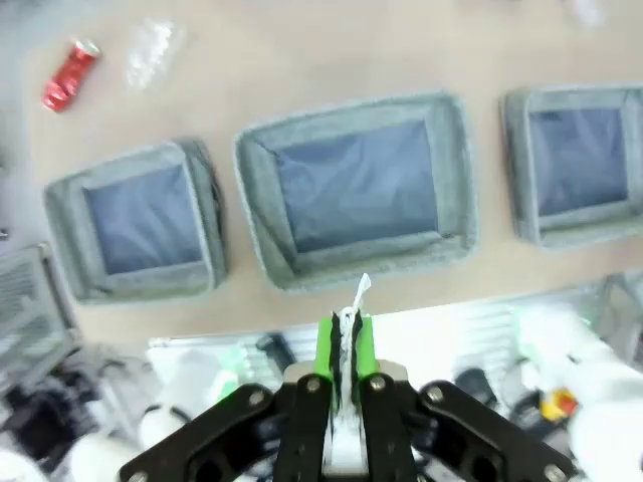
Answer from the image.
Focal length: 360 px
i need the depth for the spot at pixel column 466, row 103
46.0cm

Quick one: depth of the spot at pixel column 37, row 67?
47.1cm

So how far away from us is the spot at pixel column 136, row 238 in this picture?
55.1cm

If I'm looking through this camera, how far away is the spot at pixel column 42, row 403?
185.8cm

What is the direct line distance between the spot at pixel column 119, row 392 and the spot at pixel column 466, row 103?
227.2cm

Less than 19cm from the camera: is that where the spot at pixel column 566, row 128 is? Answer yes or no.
no

